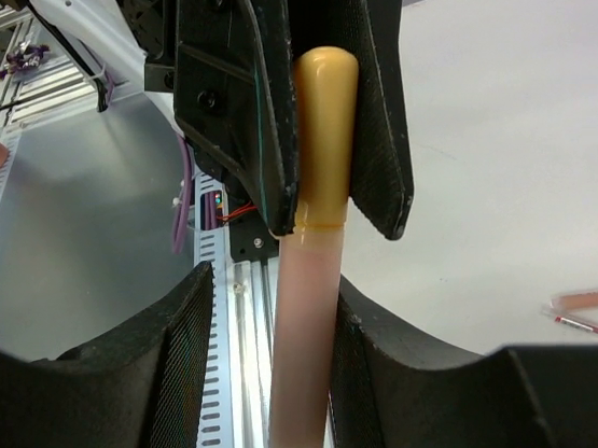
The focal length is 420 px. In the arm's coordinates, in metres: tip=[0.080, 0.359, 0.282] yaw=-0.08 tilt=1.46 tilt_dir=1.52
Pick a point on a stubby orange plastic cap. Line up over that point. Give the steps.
Stubby orange plastic cap: pixel (323, 116)
Where the gripper would land: (356, 403)
Offset right in the image ≈ 0.033 m (as if seen from straight overhead; perspective puts the point's pixel left of the landing spot)
Offset up in the image ≈ 0.002 m
Image right, in the arm's axes = (cos(yaw), sin(yaw)) = (cos(-0.08), sin(-0.08)) = (0.997, -0.080)
Image up, in the arm's axes = (-sin(yaw), cos(yaw)) = (0.080, 0.997)
Move = offset right × image right + offset up × image up = 0.033 × (0.997, -0.080) + 0.002 × (0.080, 0.997) = (0.033, -0.001) m
Target = tip + move = (0.080, 0.359) + (0.033, -0.001) = (0.113, 0.358) m
Length of the move = √(0.033² + (-0.001)²) = 0.033 m
Lined up before moving (within 0.02 m)? 0.033 ≥ 0.02, so no
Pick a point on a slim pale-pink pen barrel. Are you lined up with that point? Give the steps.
Slim pale-pink pen barrel: pixel (304, 386)
Where the gripper would land: (356, 403)
Offset right in the image ≈ 0.015 m (as if seen from straight overhead; perspective puts the point's pixel left of the landing spot)
Offset up in the image ≈ -0.042 m (as if seen from straight overhead; perspective puts the point's pixel above the landing spot)
Image right, in the arm's axes = (cos(yaw), sin(yaw)) = (cos(-0.08), sin(-0.08)) = (0.997, -0.080)
Image up, in the arm's axes = (-sin(yaw), cos(yaw)) = (0.080, 0.997)
Move = offset right × image right + offset up × image up = 0.015 × (0.997, -0.080) + (-0.042) × (0.080, 0.997) = (0.012, -0.043) m
Target = tip + move = (0.080, 0.359) + (0.012, -0.043) = (0.092, 0.316) m
Length of the move = √(0.012² + (-0.043)²) = 0.045 m
Lined up (within 0.02 m)? 0.045 ≥ 0.02, so no
